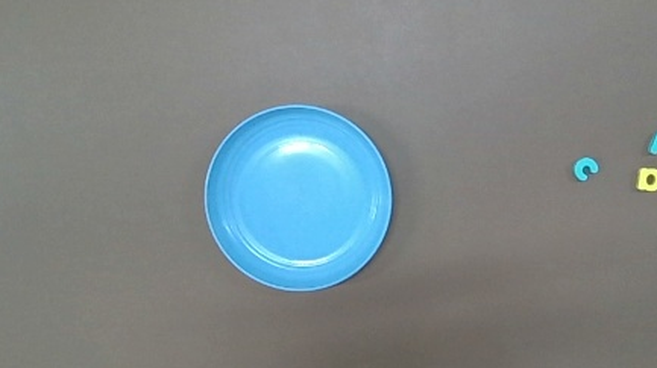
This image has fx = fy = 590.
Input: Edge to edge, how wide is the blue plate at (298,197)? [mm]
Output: About 200 mm across.
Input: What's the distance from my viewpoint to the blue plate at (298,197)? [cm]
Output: It's 63.7 cm away.
